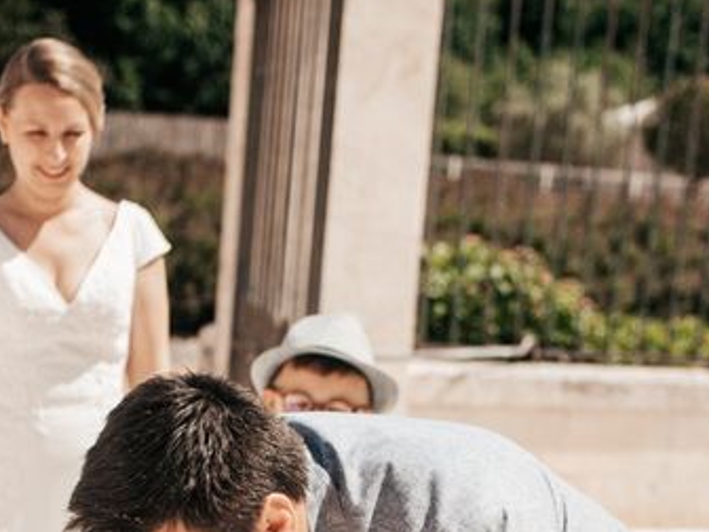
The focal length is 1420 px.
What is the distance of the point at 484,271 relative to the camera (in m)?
8.45

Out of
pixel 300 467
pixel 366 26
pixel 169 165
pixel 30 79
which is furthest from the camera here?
pixel 169 165

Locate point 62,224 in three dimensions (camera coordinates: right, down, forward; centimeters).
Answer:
(-68, -10, 329)

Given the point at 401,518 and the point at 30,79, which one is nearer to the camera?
the point at 401,518

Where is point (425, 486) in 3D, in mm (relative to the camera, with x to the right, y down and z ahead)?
(83, 261, 1715)

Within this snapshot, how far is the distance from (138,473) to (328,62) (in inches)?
128

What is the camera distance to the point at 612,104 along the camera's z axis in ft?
114

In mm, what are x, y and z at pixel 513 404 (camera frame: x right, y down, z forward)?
(660, 572, 5990)

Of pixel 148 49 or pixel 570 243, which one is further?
pixel 148 49

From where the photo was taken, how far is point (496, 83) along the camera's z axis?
39.3 m

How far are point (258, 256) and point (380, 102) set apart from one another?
772 millimetres

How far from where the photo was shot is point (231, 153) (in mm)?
5706

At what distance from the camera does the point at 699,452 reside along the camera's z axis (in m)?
6.44

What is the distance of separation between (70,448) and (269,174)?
2393mm

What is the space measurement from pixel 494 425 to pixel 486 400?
0.13 meters

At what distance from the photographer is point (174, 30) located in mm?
50712

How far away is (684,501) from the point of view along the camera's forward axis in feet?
21.1

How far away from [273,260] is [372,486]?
3.69 m

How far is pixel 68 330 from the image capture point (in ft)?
10.5

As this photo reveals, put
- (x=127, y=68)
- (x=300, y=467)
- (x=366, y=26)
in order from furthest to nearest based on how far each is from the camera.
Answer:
(x=127, y=68) > (x=366, y=26) > (x=300, y=467)

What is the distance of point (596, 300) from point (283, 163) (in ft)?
24.0

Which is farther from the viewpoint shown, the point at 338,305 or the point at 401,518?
the point at 338,305

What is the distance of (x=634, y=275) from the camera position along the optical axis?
13117 mm
